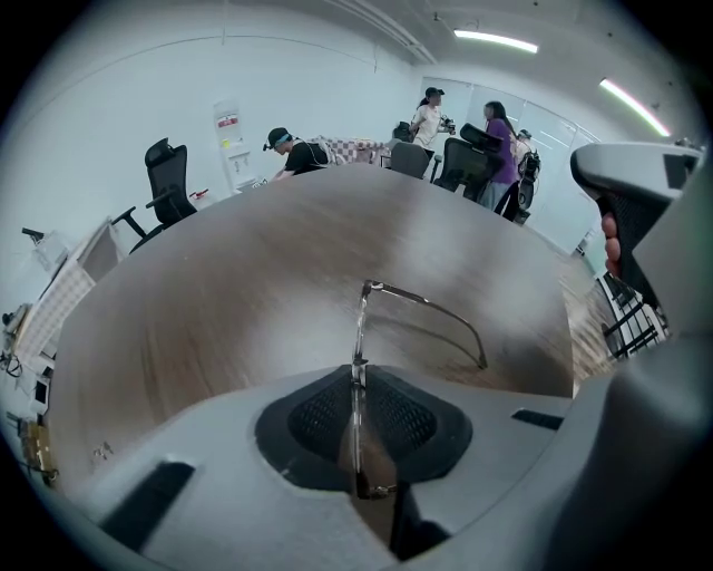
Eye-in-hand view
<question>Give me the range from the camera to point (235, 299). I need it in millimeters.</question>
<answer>Roughly 179 millimetres.</answer>
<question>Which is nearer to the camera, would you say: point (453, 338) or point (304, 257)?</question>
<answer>Point (453, 338).</answer>
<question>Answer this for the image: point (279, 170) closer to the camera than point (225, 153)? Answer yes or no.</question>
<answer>No.</answer>
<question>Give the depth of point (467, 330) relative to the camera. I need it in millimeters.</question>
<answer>Roughly 173 millimetres.</answer>
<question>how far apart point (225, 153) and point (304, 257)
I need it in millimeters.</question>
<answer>Roughly 1929 millimetres.</answer>
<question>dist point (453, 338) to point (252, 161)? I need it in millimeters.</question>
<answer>Roughly 2188 millimetres.</answer>
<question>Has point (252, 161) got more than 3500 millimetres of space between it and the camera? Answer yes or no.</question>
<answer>No.</answer>
